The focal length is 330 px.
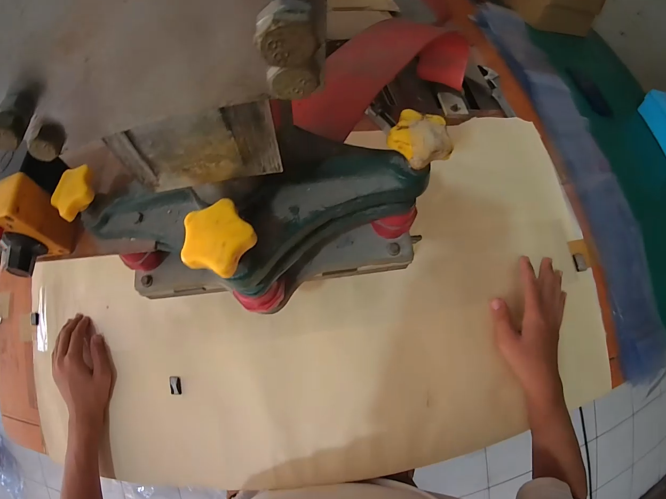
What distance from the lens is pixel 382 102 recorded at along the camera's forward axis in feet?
1.50

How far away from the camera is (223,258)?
14.1 centimetres

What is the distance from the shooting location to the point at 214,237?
0.14m

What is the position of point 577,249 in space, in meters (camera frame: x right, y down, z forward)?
(0.375, -0.002, 0.408)

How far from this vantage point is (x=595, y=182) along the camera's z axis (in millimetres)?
442

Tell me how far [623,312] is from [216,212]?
56.8 centimetres

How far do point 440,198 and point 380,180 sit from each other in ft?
0.89

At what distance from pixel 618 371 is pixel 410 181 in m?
0.47

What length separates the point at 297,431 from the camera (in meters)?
0.33

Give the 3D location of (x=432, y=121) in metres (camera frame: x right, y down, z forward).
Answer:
(0.055, -0.073, 0.171)

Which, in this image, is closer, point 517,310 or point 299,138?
point 299,138

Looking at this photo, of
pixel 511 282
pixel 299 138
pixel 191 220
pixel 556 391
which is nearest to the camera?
pixel 191 220

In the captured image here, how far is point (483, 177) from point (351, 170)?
324 millimetres

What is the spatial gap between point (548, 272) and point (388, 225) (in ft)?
0.89

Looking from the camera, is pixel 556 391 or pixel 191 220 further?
pixel 556 391

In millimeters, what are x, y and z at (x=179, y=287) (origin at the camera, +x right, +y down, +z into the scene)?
(-138, 33, 274)

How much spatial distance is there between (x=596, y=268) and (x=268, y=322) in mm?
488

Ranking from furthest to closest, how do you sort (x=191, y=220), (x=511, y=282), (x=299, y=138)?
(x=511, y=282) → (x=299, y=138) → (x=191, y=220)

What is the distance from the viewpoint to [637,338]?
347mm

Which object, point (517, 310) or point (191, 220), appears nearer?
point (191, 220)

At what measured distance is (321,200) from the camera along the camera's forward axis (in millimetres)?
197

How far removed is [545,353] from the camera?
12.52 inches

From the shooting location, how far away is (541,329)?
0.33 m
